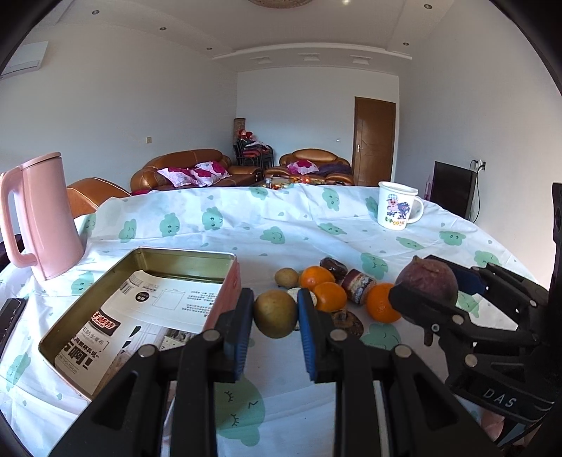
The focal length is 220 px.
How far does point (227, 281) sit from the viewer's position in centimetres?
19.5

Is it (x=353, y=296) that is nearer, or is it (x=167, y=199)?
(x=353, y=296)

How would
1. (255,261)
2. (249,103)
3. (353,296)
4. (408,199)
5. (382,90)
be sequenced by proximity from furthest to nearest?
1. (249,103)
2. (382,90)
3. (408,199)
4. (255,261)
5. (353,296)

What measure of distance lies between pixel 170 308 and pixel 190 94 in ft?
12.738

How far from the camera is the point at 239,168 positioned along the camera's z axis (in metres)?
3.641

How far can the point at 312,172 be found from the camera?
348.4 centimetres

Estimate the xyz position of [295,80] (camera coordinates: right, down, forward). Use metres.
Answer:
(0.441, -3.410, 3.634)

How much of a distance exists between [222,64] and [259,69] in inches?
34.84

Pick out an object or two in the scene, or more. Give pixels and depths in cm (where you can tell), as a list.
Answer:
- pink kettle [42, 218]
- round table [246, 218]: 45.4 cm
- white cartoon mug [397, 205]: 41.6 cm
- small brown fruit [286, 277]: 25.1 cm
- small brown-green round fruit [275, 314]: 10.4 cm
- open pink tin [224, 281]: 18.9 cm

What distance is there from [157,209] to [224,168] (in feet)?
10.781

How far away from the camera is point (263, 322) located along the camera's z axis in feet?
0.345

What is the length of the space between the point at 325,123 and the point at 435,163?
2.817 m

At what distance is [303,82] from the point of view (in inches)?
142.31

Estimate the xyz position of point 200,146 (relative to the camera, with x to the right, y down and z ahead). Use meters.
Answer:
(-1.327, -1.681, 3.405)

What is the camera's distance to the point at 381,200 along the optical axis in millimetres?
447

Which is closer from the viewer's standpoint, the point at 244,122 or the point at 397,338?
the point at 397,338

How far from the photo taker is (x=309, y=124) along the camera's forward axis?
3.946 metres

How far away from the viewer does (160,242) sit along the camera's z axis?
14.24 inches
